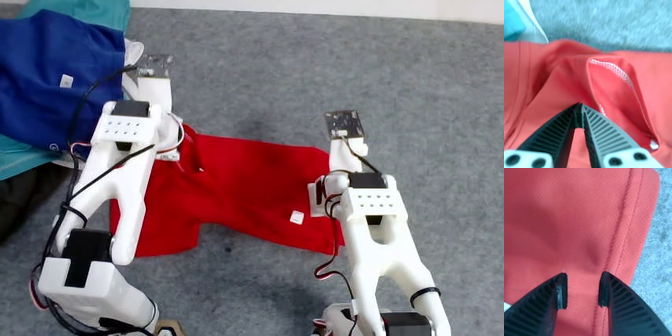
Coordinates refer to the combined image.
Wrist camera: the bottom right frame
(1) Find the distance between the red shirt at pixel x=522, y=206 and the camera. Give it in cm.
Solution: 13.9 centimeters.
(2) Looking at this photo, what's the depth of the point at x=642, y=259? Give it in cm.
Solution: 15.5 centimeters.
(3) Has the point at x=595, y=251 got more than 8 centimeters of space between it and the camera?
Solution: Yep.
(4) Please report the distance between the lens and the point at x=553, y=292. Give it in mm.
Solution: 107 millimeters.
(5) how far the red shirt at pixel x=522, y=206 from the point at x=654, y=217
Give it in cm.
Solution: 8.6 centimeters.
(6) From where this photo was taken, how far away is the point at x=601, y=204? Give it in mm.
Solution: 139 millimeters.
